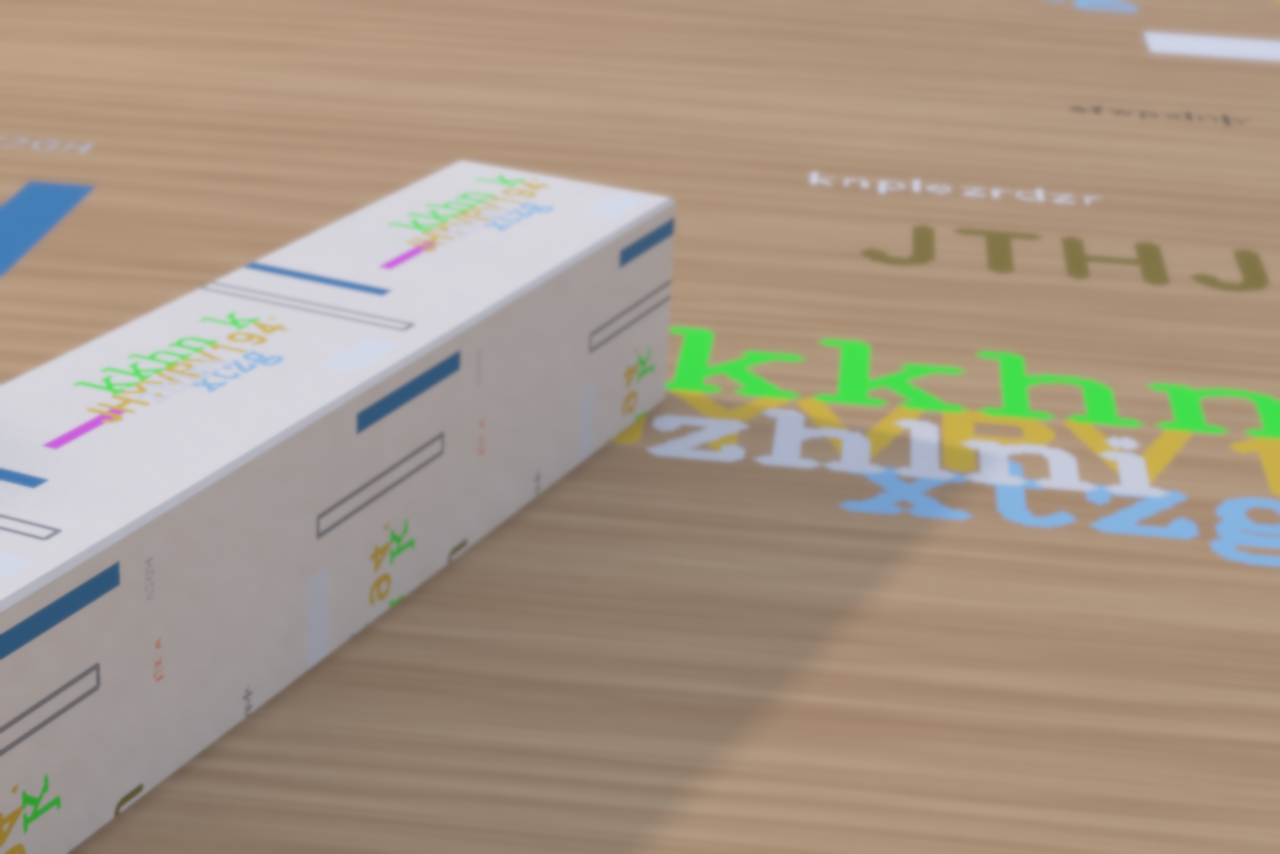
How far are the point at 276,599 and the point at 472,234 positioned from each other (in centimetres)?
9.4

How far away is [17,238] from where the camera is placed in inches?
20.49

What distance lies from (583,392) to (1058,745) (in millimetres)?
110

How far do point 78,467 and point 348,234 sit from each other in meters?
0.101

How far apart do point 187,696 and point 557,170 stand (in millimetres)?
278

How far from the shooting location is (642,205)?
0.434 m

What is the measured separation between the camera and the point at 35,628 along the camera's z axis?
0.953 ft

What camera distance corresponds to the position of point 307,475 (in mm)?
341

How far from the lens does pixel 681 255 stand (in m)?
0.531

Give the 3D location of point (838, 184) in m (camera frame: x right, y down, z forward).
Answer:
(0.045, -0.055, 0.584)

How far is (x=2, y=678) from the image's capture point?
0.287 meters

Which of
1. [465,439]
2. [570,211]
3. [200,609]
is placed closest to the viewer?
[200,609]

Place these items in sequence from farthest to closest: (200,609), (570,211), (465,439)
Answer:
1. (570,211)
2. (465,439)
3. (200,609)

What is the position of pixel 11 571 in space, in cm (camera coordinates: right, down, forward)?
(-7.1, 1.6, 29.2)

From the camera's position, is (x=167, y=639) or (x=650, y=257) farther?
(x=650, y=257)

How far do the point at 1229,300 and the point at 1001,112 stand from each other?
5.65 inches

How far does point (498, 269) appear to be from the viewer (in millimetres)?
399

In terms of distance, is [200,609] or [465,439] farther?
[465,439]

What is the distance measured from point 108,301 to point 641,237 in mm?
117

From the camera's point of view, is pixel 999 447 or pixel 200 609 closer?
pixel 200 609

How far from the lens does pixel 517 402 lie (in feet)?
1.302

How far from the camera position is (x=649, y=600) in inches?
14.92

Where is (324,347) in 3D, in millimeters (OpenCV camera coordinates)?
(-44, -11, 363)
